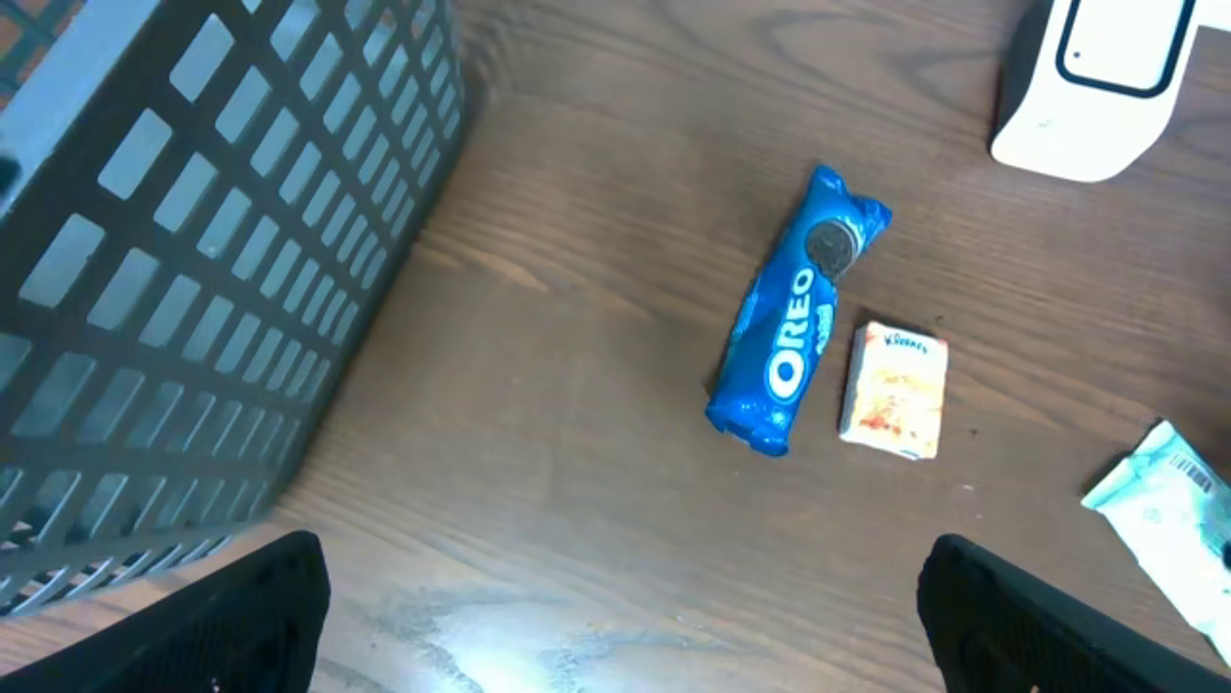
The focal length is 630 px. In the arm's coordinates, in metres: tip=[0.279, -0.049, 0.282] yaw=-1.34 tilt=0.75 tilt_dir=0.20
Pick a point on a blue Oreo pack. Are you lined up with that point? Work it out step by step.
Blue Oreo pack: pixel (783, 326)
Where the gripper would land if lowered vertically: (600, 543)
Offset right in the image ≈ 0.110 m
Offset up in the image ≈ 0.130 m
Image right, in the arm's axes = (cos(yaw), sin(yaw)) = (cos(-1.34), sin(-1.34)) = (0.229, -0.973)
Image up, in the arm's axes = (-sin(yaw), cos(yaw)) = (0.973, 0.229)
Move = offset right × image right + offset up × image up = 0.110 × (0.229, -0.973) + 0.130 × (0.973, 0.229) = (0.152, -0.077) m
Goal = tip + move = (0.279, -0.049) + (0.152, -0.077) = (0.431, -0.126) m
Distance to move = √(0.152² + (-0.077)²) = 0.170 m
Lined up (within 0.02 m)? 0.170 ≥ 0.02, so no
